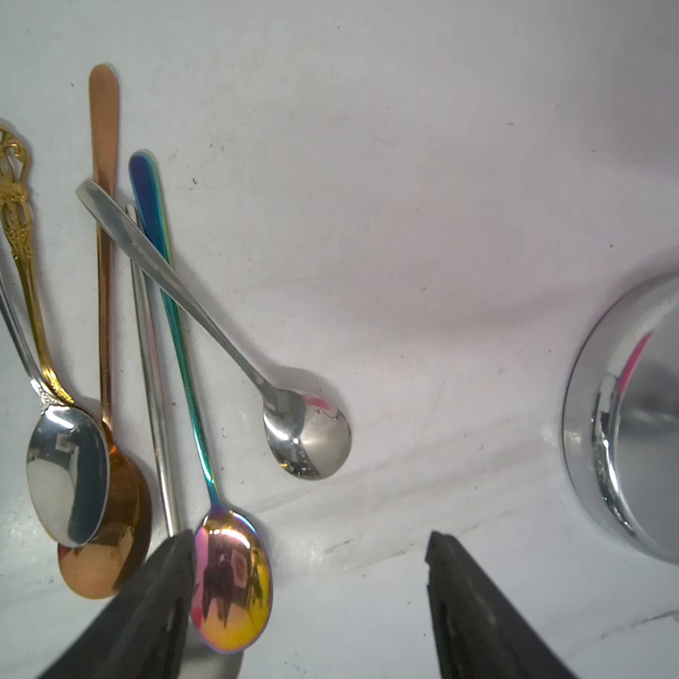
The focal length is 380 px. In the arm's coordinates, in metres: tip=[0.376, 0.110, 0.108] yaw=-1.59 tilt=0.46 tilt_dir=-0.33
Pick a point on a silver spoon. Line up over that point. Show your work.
Silver spoon: at (308, 432)
Going straight down, the gripper lands at: (285, 447)
Offset right in the picture ~ 0.011 m
Offset up in the picture ~ 0.006 m
Picture right, in the arm's axes = (cos(yaw), sin(yaw)) = (cos(-1.59), sin(-1.59)) = (-0.019, -1.000)
Picture up, in the arm's axes = (-sin(yaw), cos(yaw)) = (1.000, -0.019)
Move = offset right * picture right + offset up * picture up = 0.011 * (-0.019, -1.000) + 0.006 * (1.000, -0.019) = (0.006, -0.011) m
New position = tip + move = (0.376, 0.110) + (0.006, -0.011) = (0.382, 0.099) m
Length of the move = sqrt(0.006**2 + (-0.011)**2) = 0.013 m
Lined up already (within 0.02 m)? 0.013 < 0.02, so yes
